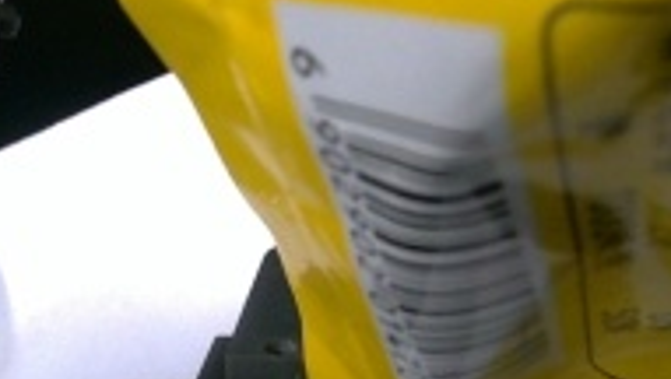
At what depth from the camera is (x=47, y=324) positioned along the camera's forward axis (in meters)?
0.272

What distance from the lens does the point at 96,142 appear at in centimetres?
35.9

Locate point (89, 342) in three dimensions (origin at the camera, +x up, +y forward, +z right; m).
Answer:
(-0.052, 0.261, -0.083)

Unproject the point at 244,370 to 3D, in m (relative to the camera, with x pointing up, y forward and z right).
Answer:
(-0.020, 0.084, -0.010)

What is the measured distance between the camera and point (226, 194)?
0.303 m

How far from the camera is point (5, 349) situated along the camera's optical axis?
26.9 cm

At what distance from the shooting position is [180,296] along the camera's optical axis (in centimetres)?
26.6

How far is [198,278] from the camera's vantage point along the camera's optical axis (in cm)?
27.1

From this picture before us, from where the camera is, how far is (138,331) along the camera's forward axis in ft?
0.847

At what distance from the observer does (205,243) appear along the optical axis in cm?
28.5

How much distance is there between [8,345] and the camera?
0.269 meters
